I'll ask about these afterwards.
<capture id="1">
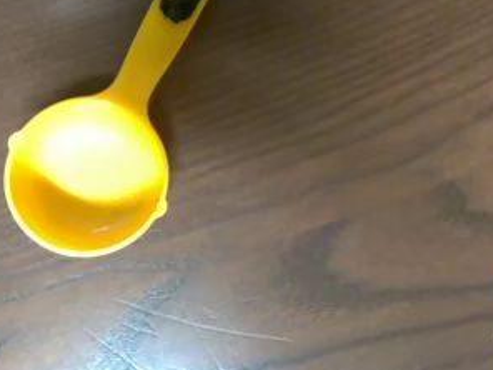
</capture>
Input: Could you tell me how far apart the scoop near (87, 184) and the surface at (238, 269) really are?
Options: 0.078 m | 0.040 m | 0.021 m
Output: 0.078 m
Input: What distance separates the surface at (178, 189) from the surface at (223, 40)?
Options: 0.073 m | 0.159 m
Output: 0.073 m
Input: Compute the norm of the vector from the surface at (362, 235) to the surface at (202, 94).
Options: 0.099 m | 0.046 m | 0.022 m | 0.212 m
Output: 0.099 m
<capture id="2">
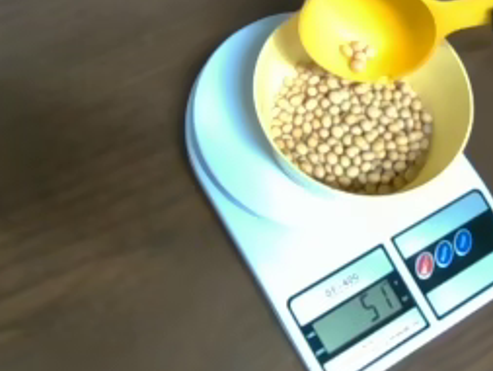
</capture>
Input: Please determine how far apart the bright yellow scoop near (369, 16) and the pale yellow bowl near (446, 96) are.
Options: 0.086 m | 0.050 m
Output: 0.086 m
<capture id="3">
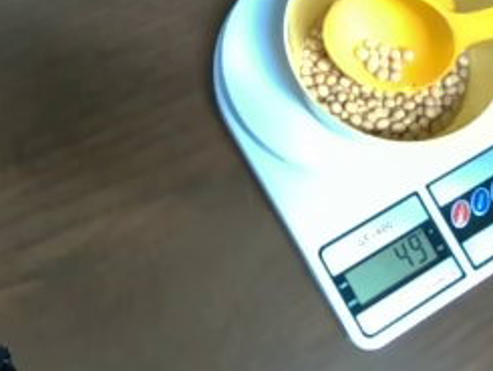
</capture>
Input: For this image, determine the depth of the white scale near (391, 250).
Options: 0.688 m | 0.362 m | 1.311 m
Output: 0.362 m
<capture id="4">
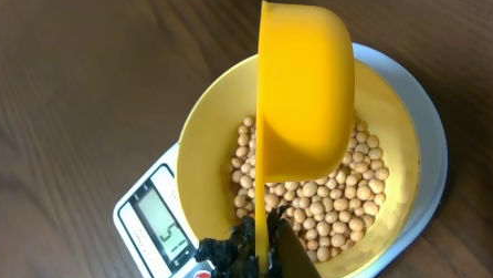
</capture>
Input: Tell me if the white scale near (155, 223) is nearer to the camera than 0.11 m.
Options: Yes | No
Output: No
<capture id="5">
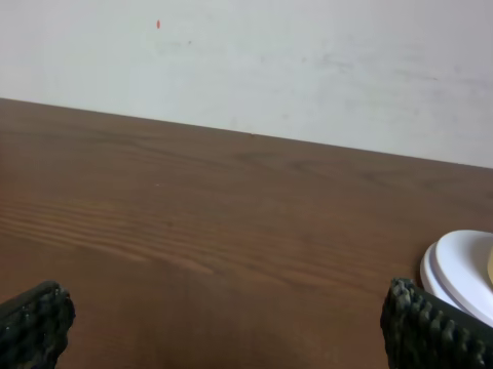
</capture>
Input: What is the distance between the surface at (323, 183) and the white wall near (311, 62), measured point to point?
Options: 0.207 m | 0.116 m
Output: 0.207 m
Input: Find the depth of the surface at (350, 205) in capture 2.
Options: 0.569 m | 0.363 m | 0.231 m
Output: 0.363 m
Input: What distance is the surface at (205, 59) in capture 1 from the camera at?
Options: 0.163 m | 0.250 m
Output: 0.250 m
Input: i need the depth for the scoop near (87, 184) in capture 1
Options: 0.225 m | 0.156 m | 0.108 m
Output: 0.225 m
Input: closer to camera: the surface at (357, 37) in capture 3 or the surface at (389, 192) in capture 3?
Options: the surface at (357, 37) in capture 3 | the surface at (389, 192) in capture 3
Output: the surface at (357, 37) in capture 3
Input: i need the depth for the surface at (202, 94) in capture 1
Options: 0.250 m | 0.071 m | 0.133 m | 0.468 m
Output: 0.250 m
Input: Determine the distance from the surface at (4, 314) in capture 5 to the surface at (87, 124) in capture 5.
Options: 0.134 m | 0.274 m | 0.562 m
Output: 0.562 m
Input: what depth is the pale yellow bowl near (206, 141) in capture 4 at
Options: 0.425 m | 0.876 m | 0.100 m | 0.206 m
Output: 0.206 m
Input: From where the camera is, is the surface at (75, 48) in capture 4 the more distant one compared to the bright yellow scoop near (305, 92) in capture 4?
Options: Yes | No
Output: Yes
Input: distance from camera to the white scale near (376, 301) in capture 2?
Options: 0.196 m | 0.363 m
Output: 0.363 m
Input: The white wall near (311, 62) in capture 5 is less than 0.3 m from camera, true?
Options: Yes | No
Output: No
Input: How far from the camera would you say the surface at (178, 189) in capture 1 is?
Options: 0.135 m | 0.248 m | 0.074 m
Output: 0.248 m
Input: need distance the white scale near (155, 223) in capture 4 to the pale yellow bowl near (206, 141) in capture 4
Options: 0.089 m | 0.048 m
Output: 0.089 m
